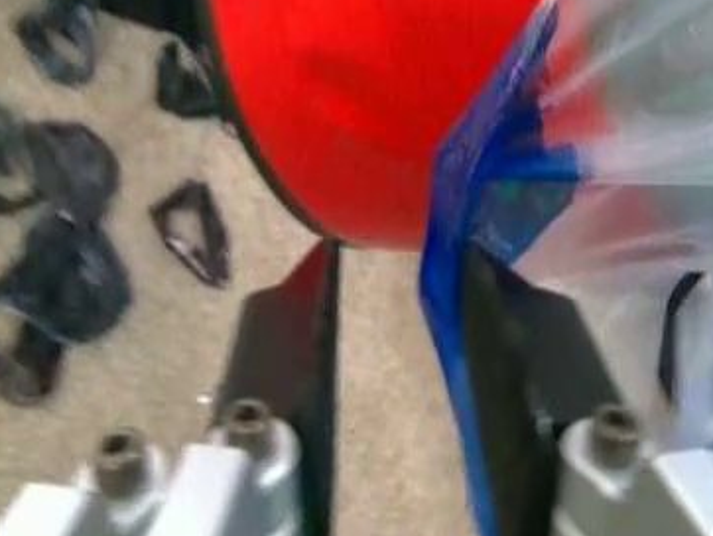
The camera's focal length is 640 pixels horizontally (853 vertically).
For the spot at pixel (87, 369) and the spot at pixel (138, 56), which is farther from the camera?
The spot at pixel (138, 56).
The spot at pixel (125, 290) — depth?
41.2 cm.
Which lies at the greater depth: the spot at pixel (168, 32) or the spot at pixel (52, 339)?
The spot at pixel (168, 32).
